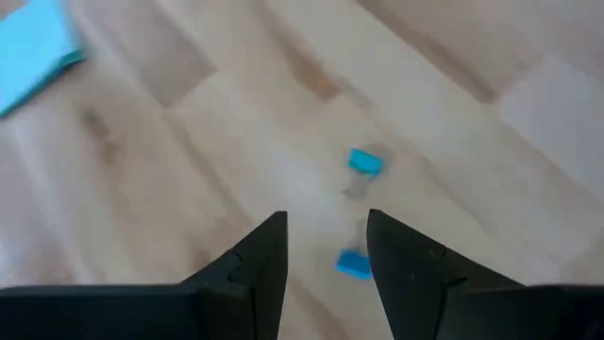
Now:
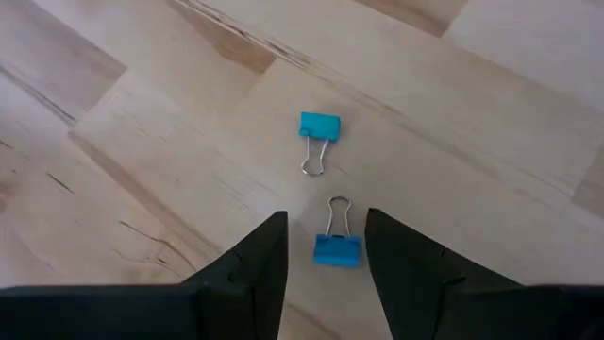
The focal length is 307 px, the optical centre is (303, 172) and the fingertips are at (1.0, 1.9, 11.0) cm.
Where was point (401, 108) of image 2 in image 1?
[434, 161]
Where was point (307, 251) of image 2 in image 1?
[331, 260]
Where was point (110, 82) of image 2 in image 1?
[202, 79]
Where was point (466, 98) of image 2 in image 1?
[492, 166]
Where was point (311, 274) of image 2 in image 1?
[334, 279]
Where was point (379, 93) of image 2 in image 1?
[421, 144]
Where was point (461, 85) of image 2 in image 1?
[491, 153]
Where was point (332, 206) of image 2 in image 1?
[360, 229]
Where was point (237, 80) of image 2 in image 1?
[304, 104]
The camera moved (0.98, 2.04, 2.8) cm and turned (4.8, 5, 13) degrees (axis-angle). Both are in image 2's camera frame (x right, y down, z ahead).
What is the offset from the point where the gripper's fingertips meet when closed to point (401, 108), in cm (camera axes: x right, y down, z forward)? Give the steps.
Match in image 1: (434, 161)
Lens distortion: small
Without the rotation = (434, 161) rotated by (-4.8, -5, -13) degrees = (401, 161)
Disparity in y = 161 - 108 = 53 px
Pixels from centre = 161 - 172 = -11 px
Depth = (focal length × move down - pixels from centre × move ahead) / disparity = (307 × 2.04 - (-11) × 2.8) / 53 = (626.28 - (-30.8)) / 53 = 657.08 / 53 = 12.4 cm
Right of the camera = (x - centre x) × depth / focal length = (401 - 303) × 12.4 / 307 = 4.0 cm
Down from the camera = (y - centre y) × depth / focal length = (108 - 172) × 12.4 / 307 = -2.6 cm
Offset = (right, down, depth) - fingertips = (4.0, -2.6, 12.4) - (1.0, 1.9, 11.0) = (3.0, -4.5, 1.4) cm
If I closed now, would that point be between the fingertips? no
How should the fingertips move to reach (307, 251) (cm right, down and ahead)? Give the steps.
Match in image 1: (331, 260)
Lens distortion: small
Without the rotation = (331, 260) rotated by (-4.8, -5, -13) degrees = (327, 282)
Disparity in y = 282 - 251 = 31 px
Pixels from centre = 282 - 172 = 110 px
Depth = (focal length × move down - pixels from centre × move ahead) / disparity = (307 × 2.04 - 110 × 2.8) / 31 = (626.28 - 308) / 31 = 318.28 / 31 = 10.3 cm
Right of the camera = (x - centre x) × depth / focal length = (307 - 303) × 10.3 / 307 = 0.1 cm
Down from the camera = (y - centre y) × depth / focal length = (251 - 172) × 10.3 / 307 = 2.7 cm
Offset = (right, down, depth) - fingertips = (0.1, 2.7, 10.3) - (1.0, 1.9, 11.0) = (-0.9, 0.8, -0.7) cm
If I closed now, would that point be between the fingertips? yes
